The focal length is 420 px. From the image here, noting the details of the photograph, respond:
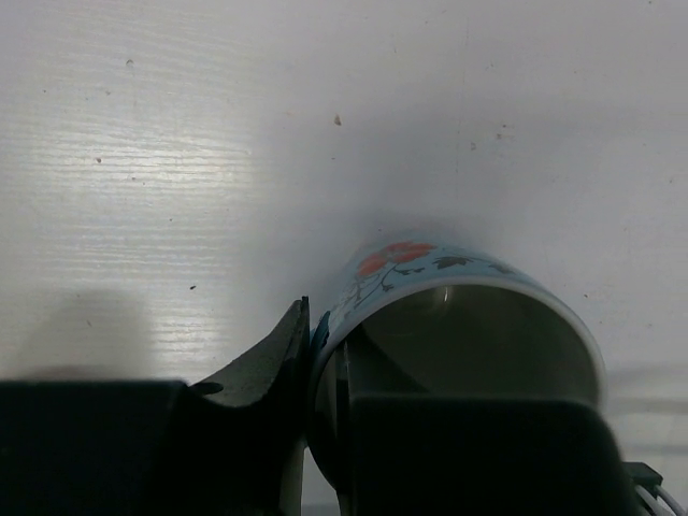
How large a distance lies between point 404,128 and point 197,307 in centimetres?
13.2

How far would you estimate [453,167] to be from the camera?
0.21m

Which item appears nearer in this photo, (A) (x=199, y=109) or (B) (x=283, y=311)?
(A) (x=199, y=109)

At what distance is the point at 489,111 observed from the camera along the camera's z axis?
204 mm

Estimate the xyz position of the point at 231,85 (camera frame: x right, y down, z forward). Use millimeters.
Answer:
(-49, -78, 185)

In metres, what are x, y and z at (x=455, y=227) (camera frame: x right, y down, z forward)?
(0.058, -0.017, 0.215)

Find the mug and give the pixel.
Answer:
(430, 269)

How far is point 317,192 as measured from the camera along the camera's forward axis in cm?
20.1

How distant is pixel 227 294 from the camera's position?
0.672ft

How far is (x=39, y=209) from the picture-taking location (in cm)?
18.5

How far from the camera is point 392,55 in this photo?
19.2 centimetres

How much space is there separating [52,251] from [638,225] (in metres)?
0.30

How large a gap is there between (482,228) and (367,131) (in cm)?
7.7

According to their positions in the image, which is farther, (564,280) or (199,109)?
(564,280)

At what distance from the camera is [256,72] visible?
0.608 ft

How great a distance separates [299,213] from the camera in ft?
0.66

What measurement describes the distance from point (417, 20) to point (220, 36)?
0.09 m

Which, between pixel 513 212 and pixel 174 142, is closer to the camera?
pixel 174 142
